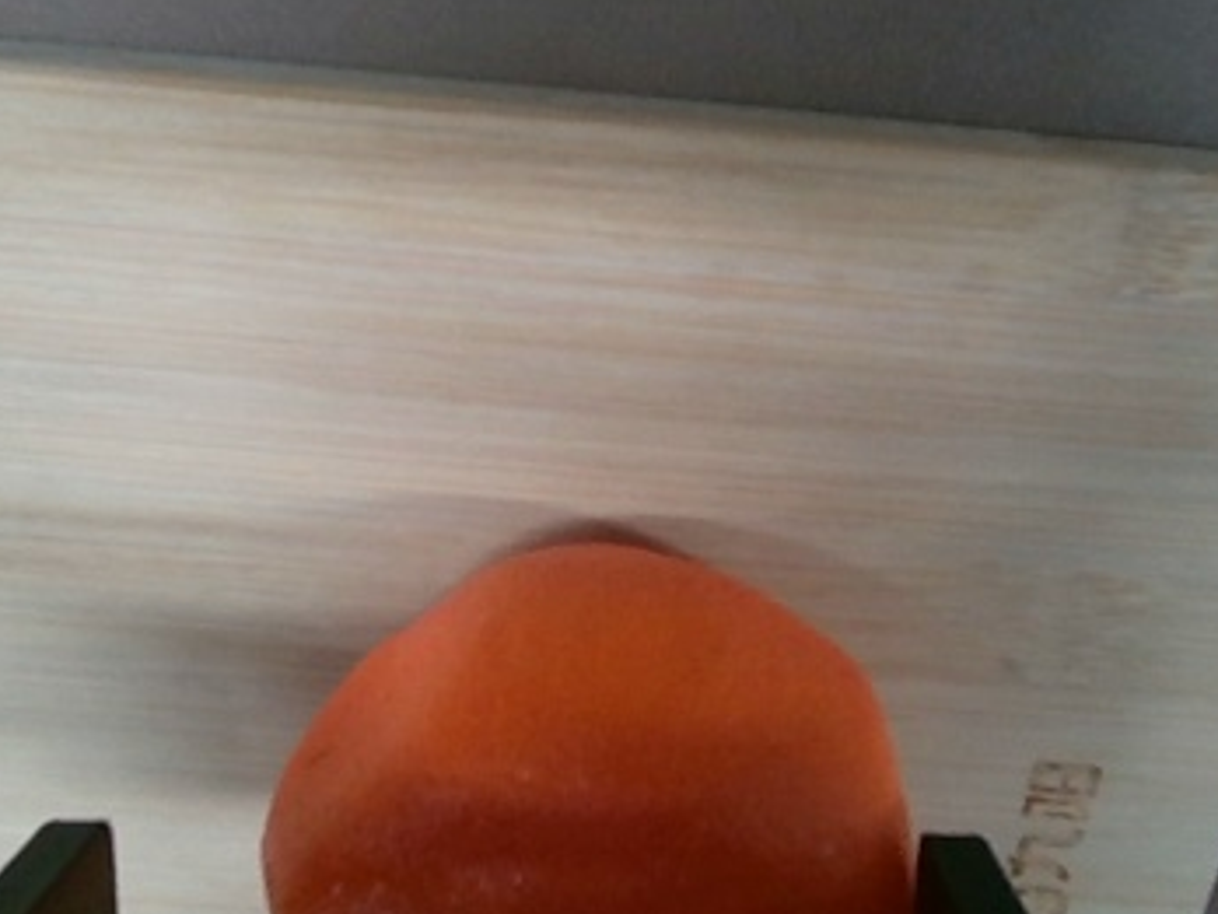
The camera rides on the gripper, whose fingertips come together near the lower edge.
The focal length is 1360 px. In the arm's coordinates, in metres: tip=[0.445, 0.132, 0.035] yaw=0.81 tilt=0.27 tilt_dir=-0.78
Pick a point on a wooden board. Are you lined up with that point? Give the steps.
Wooden board: at (173, 414)
Where the gripper would land: (517, 906)
Offset right in the image: about -0.043 m
Offset up in the image: about 0.055 m
Image right, in the arm's axes = (cos(yaw), sin(yaw)) = (cos(0.81), sin(0.81)) = (0.689, 0.724)
Image up, in the arm's axes = (-sin(yaw), cos(yaw)) = (-0.724, 0.689)
Move = offset right * image right + offset up * image up = -0.043 * (0.689, 0.724) + 0.055 * (-0.724, 0.689) = (-0.069, 0.007) m
Target = tip + move = (0.445, 0.132) + (-0.069, 0.007) = (0.376, 0.139) m
Length of the move = sqrt((-0.069)^2 + 0.007^2) = 0.069 m
Lined up (within 0.02 m)? 0.069 >= 0.02, so no
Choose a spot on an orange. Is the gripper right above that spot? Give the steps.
Orange: at (586, 912)
Where the gripper would land: (517, 906)
Offset right in the image: about 0.009 m
Offset up in the image: about 0.022 m
Image right, in the arm's axes = (cos(yaw), sin(yaw)) = (cos(0.81), sin(0.81)) = (0.689, 0.724)
Image up, in the arm's axes = (-sin(yaw), cos(yaw)) = (-0.724, 0.689)
Move = offset right * image right + offset up * image up = 0.009 * (0.689, 0.724) + 0.022 * (-0.724, 0.689) = (-0.010, 0.022) m
Target = tip + move = (0.445, 0.132) + (-0.010, 0.022) = (0.435, 0.154) m
Length of the move = sqrt((-0.010)^2 + 0.022^2) = 0.024 m
Lined up (within 0.02 m)? 0.024 >= 0.02, so no
